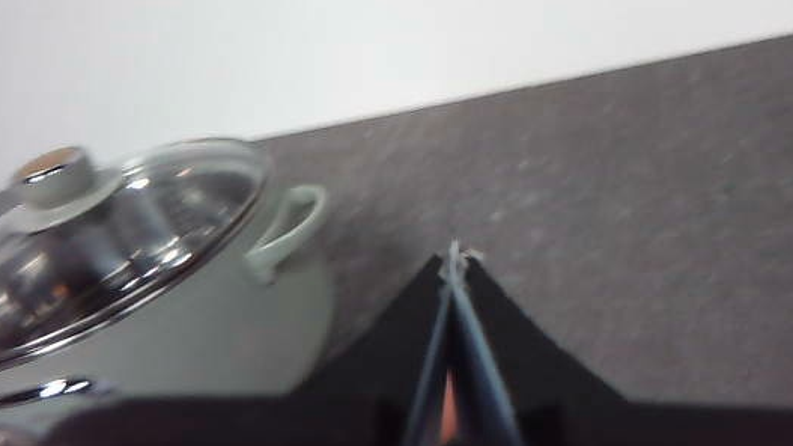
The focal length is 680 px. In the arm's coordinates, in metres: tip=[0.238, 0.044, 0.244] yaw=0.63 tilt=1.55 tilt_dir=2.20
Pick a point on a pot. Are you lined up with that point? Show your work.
Pot: pixel (193, 335)
Spot straight below the gripper: below the image
Error right in the image ≈ -0.179 m
Error up in the image ≈ 0.187 m
Image right, in the arm's axes = (cos(yaw), sin(yaw)) = (cos(0.63), sin(0.63)) = (0.808, 0.589)
Image up, in the arm's axes = (-sin(yaw), cos(yaw)) = (-0.589, 0.808)
Move = error right · image right + error up · image up = -0.179 · (0.808, 0.589) + 0.187 · (-0.589, 0.808) = (-0.255, 0.046) m
New position = tip + move = (0.238, 0.044) + (-0.255, 0.046) = (-0.017, 0.090) m
Length of the move = √((-0.255)² + 0.046²) = 0.259 m
Lined up (within 0.02 m)? 0.259 ≥ 0.02, so no
